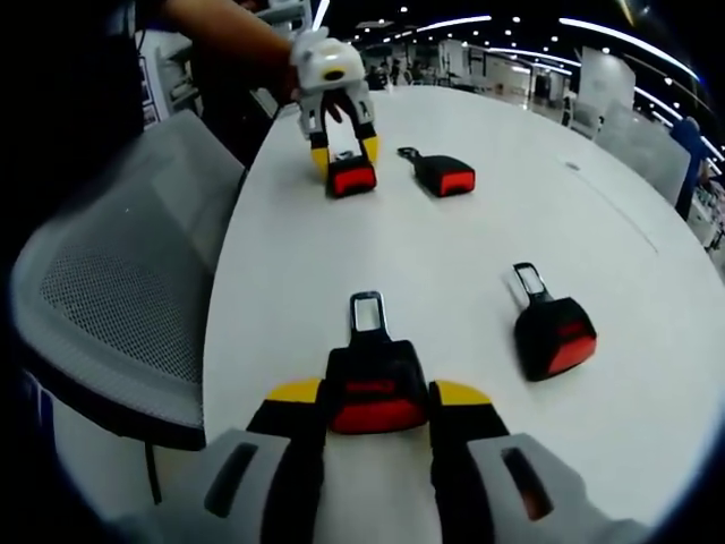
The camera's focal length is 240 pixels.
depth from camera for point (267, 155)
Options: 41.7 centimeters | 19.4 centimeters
41.7 centimeters
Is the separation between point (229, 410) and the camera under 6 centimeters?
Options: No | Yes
No
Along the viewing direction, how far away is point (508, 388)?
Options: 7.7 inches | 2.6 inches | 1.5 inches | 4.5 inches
4.5 inches
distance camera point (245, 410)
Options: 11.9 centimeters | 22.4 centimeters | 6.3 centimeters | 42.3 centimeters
11.9 centimeters
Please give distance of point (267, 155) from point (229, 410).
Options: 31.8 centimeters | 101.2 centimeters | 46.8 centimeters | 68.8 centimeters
46.8 centimeters
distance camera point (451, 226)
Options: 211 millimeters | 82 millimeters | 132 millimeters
211 millimeters
